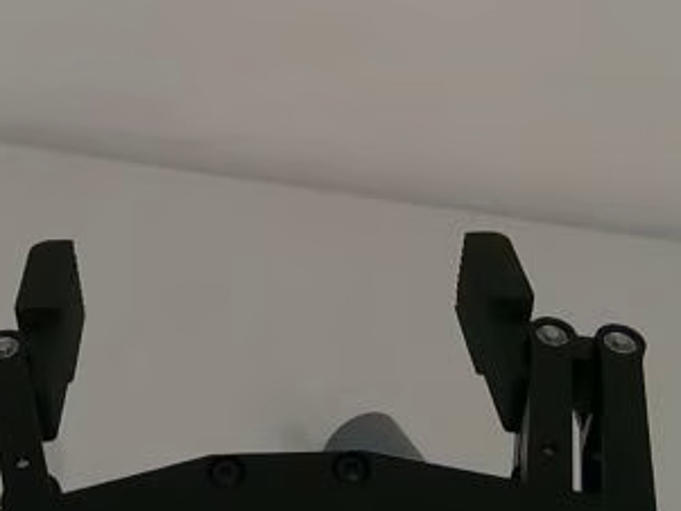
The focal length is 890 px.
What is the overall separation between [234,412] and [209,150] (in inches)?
6.48

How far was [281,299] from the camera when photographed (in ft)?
1.11

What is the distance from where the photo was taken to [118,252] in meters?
0.35

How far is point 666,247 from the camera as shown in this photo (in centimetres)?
40.0

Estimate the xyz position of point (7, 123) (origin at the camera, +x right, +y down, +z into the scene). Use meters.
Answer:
(-0.166, -0.066, 0.425)

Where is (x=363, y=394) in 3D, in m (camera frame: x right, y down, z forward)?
(0.007, 0.046, 0.309)

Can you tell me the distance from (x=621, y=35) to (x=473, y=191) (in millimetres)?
95

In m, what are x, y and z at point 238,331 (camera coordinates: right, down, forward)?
(-0.037, 0.027, 0.323)

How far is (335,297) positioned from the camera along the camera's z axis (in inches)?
13.60

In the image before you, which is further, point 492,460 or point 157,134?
point 157,134

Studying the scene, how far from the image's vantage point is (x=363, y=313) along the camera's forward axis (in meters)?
0.34

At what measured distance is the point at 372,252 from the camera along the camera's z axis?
1.219 ft

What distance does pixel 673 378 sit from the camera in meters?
0.34

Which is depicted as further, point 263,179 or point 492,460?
point 263,179

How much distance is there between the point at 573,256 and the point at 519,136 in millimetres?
58

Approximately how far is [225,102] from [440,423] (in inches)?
7.12

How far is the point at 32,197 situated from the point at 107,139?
58 millimetres

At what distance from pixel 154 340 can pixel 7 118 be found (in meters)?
0.17

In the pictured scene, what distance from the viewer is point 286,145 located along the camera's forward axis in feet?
1.36

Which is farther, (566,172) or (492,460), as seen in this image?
(566,172)

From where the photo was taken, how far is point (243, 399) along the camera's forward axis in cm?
29.9
